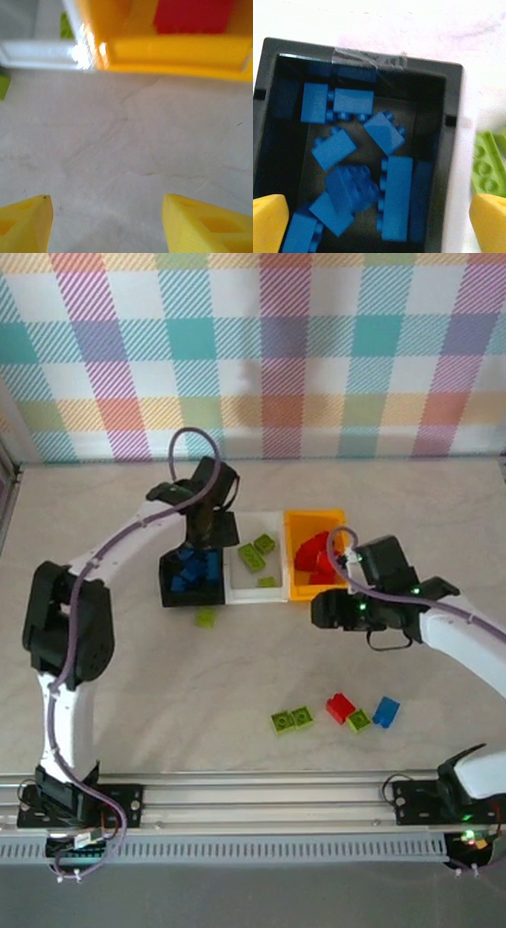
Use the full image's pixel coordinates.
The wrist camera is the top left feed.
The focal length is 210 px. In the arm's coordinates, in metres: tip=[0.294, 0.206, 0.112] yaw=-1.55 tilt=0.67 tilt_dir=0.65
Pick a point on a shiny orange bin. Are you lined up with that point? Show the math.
Shiny orange bin: pixel (174, 52)
Going straight down, the gripper lands at: (153, 173)
Gap right in the image ≈ 0.026 m
Gap up in the image ≈ 0.087 m
Image right, in the arm's axes = (cos(yaw), sin(yaw)) = (cos(-1.55), sin(-1.55)) = (0.021, -1.000)
Image up, in the arm's axes = (-sin(yaw), cos(yaw)) = (1.000, 0.021)
Move = gap right * image right + gap up * image up = 0.026 * (0.021, -1.000) + 0.087 * (1.000, 0.021) = (0.088, -0.024) m
New position = tip + move = (0.294, 0.206) + (0.088, -0.024) = (0.382, 0.182) m
Distance to move = sqrt(0.088^2 + (-0.024)^2) = 0.091 m
Lined up (within 0.02 m)? 0.091 >= 0.02, so no
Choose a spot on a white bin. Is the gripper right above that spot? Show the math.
White bin: pixel (37, 51)
Going straight down, the gripper lands at: (153, 173)
Gap right in the image ≈ -0.095 m
Gap up in the image ≈ 0.113 m
Image right, in the arm's axes = (cos(yaw), sin(yaw)) = (cos(-1.55), sin(-1.55)) = (0.021, -1.000)
Image up, in the arm's axes = (-sin(yaw), cos(yaw)) = (1.000, 0.021)
Move = gap right * image right + gap up * image up = -0.095 * (0.021, -1.000) + 0.113 * (1.000, 0.021) = (0.111, 0.097) m
New position = tip + move = (0.294, 0.206) + (0.111, 0.097) = (0.405, 0.303) m
Distance to move = sqrt(0.111^2 + 0.097^2) = 0.147 m
Lined up (within 0.02 m)? 0.147 >= 0.02, so no
